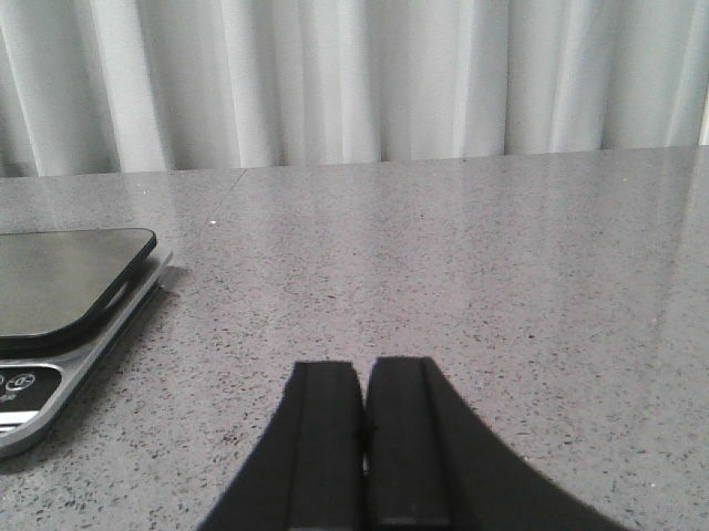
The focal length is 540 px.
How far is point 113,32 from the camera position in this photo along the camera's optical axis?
63.8cm

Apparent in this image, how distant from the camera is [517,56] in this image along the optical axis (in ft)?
2.180

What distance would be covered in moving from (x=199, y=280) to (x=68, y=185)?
361mm

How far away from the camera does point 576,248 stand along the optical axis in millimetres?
413

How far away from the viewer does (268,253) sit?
0.433 metres

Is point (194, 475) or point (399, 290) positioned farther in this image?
point (399, 290)

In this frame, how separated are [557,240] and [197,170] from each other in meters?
0.455

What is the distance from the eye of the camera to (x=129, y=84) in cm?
66.0

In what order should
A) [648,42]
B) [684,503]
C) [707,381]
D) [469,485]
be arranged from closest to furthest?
[469,485], [684,503], [707,381], [648,42]

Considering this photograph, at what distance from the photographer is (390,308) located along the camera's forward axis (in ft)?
1.123

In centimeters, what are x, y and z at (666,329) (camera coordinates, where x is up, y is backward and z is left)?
(-4.3, -30.6, -17.5)

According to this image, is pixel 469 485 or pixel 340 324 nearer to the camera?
pixel 469 485

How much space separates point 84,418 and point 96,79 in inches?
21.95

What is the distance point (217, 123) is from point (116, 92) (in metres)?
0.122

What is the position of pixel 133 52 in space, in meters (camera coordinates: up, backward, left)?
(0.233, -0.641, 0.253)

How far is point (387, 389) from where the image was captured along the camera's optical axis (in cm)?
9.5

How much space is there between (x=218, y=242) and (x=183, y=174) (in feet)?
0.845

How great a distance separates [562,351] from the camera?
290 mm

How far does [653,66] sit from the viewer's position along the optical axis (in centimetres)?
66.4

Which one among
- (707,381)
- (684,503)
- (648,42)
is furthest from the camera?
(648,42)

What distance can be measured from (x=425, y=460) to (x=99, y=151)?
753 mm

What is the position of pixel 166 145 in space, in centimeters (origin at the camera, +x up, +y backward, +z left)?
(13.5, -68.9, 23.2)
